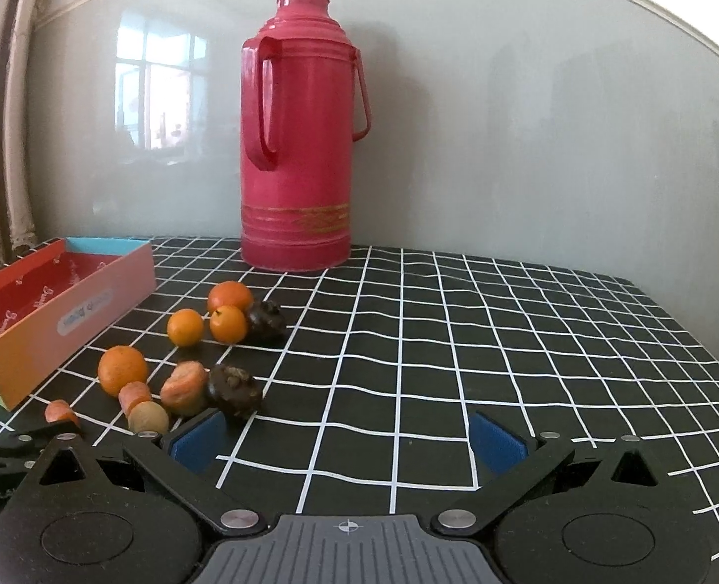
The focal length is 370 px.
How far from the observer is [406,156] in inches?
20.76

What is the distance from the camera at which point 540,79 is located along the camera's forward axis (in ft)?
1.493

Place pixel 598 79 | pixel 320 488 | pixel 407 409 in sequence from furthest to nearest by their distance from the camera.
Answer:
pixel 598 79 → pixel 407 409 → pixel 320 488

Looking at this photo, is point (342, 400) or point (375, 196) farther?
point (375, 196)

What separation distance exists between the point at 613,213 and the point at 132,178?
0.857 meters

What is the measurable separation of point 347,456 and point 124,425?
0.487 feet

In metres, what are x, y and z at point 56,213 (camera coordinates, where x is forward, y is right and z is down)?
(0.604, -0.667, -0.193)

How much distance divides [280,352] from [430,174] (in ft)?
1.224

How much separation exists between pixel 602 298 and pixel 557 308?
0.117 metres

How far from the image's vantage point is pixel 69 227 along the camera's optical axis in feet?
2.016

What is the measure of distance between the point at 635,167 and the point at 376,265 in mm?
490

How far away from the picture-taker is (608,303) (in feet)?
1.431

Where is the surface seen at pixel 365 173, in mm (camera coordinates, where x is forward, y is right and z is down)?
(541, 9, -179)

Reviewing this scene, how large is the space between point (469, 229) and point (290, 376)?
0.402 m

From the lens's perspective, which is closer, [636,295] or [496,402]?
[496,402]

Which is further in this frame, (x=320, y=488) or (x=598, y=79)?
(x=598, y=79)

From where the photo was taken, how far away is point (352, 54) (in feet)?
1.245

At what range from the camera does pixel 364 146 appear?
526mm

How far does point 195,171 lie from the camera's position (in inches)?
22.10

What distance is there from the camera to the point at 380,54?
47.0 centimetres

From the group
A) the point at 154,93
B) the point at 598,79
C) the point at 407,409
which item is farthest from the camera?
the point at 154,93

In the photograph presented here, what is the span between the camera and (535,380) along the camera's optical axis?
0.903 ft

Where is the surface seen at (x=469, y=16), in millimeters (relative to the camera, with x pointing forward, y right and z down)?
(430, 167, -424)
